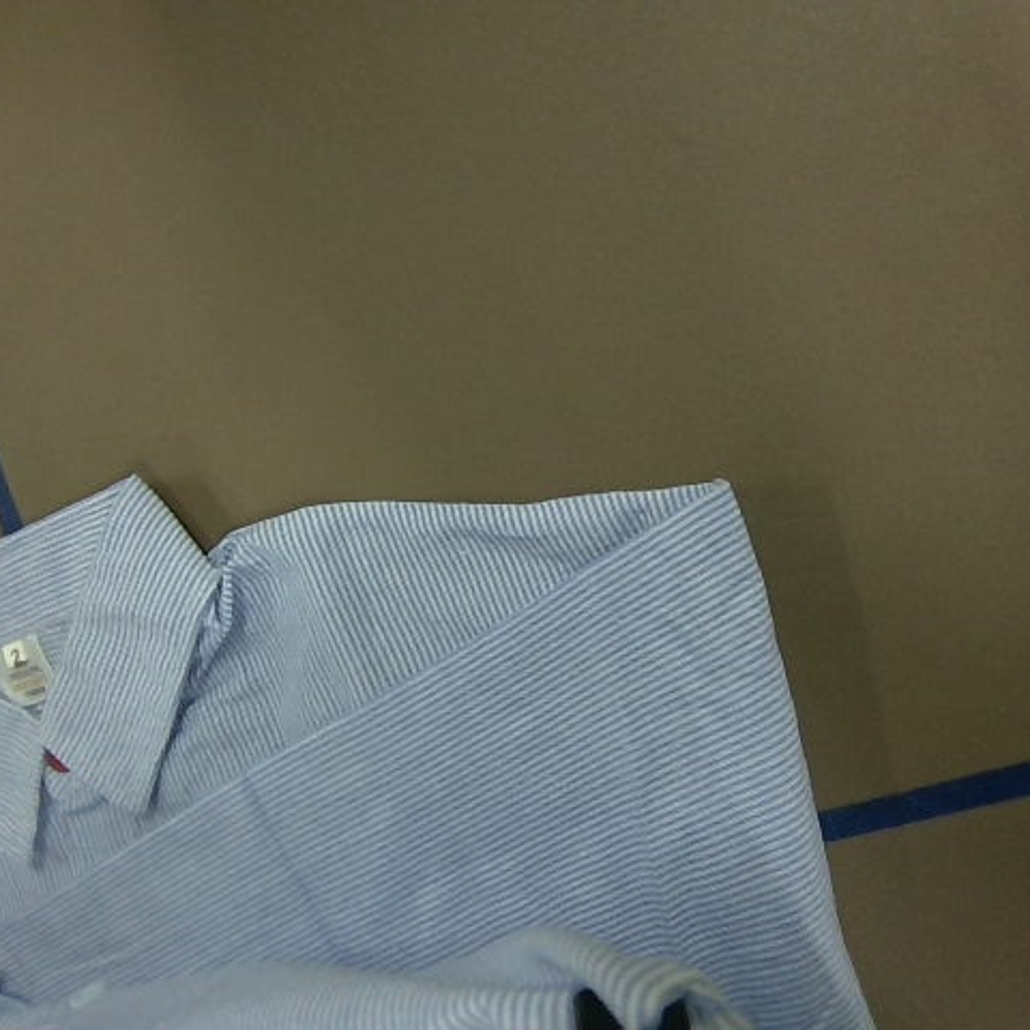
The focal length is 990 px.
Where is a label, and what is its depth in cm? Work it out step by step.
Location: (22, 670)
Edges: (9, 645), (38, 702)
Span in pixels = √((38 - 9)² + (702 - 645)²) = 64 px
Physical span ≈ 2.4 cm
Distance = focal length × physical span / span in pixels = 990 × 2.4 / 64 = 37.1 cm
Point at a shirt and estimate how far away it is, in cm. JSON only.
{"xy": [380, 739], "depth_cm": 32.2}
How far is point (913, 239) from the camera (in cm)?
26.9
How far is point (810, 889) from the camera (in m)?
0.290
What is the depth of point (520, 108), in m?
0.294
